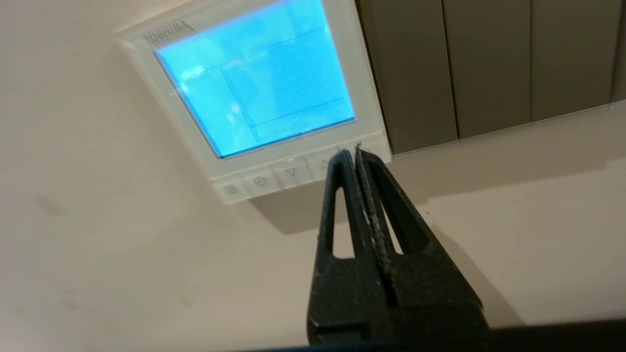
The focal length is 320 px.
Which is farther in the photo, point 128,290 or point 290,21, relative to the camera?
point 128,290

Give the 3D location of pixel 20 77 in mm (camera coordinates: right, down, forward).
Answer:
(-129, -44, 136)

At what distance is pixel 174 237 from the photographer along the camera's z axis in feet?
0.615

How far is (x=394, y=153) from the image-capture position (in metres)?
0.135

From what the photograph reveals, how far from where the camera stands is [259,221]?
17.8 cm

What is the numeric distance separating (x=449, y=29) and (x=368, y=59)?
0.095ft

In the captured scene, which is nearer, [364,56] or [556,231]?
[364,56]

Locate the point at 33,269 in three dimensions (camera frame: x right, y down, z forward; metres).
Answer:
(-0.189, 0.061, 0.208)

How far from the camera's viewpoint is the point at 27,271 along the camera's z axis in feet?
0.687

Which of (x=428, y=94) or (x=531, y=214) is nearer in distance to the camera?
(x=428, y=94)

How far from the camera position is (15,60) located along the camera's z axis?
0.132 m

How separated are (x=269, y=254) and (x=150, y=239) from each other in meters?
0.072

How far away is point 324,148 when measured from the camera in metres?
0.133

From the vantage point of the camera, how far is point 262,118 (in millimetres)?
127

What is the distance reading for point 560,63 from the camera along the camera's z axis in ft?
0.372

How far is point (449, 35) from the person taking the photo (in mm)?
110

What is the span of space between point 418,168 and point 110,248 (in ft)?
0.623

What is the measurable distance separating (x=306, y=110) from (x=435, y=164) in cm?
7.1

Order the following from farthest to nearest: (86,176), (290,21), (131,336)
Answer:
(131,336) > (86,176) > (290,21)

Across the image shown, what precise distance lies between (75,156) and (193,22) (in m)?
0.104

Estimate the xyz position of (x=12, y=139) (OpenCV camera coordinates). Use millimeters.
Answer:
(-149, -19, 153)

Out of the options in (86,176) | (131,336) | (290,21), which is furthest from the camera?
(131,336)

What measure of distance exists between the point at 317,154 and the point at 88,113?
0.354 ft
